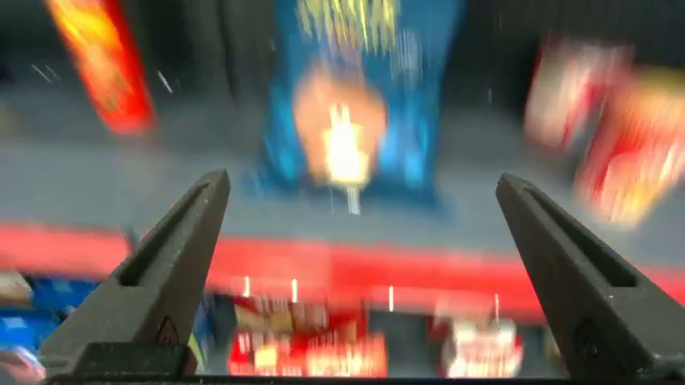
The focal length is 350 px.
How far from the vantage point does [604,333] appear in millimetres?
73

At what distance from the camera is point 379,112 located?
1.008 ft

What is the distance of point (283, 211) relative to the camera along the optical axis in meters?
0.332

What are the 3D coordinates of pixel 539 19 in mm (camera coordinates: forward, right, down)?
(443, 247, -212)

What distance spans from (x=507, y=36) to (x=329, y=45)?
283 mm

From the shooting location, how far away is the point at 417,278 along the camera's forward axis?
29.9cm

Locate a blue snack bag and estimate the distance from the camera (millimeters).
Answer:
(348, 107), 300 millimeters

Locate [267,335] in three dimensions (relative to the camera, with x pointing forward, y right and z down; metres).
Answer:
(0.537, -0.118, 0.227)

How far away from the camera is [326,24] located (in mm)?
309

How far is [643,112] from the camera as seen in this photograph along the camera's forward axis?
287 mm

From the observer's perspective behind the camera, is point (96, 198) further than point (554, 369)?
No

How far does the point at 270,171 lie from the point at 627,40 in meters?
0.485

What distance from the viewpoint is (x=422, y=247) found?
307 millimetres

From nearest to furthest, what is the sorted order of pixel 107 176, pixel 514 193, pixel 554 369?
1. pixel 514 193
2. pixel 107 176
3. pixel 554 369

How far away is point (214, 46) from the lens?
1.597ft

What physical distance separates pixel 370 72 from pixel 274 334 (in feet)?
1.378

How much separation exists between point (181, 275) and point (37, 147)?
448 millimetres

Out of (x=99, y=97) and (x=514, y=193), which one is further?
(x=99, y=97)
